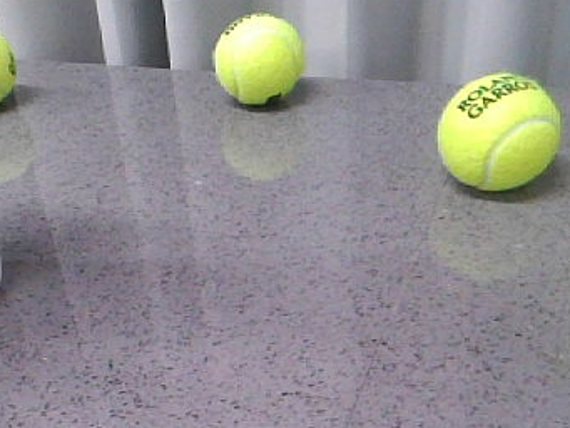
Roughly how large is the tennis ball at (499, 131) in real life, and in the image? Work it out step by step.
True size ≈ 6.2 cm
Edge pixels: (499, 74), (499, 189)
Apparent size = 189 − 74 = 115 px
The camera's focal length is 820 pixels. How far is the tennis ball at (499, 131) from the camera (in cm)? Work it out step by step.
Depth = focal length × true size / apparent size = 820 × 6.2 / 115 = 44.2 cm
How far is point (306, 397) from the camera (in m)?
0.348
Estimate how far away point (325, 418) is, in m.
0.336
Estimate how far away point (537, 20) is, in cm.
59.1
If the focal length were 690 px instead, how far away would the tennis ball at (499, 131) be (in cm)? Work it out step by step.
Depth = focal length × true size / apparent size = 690 × 6.2 / 115 = 37.2 cm
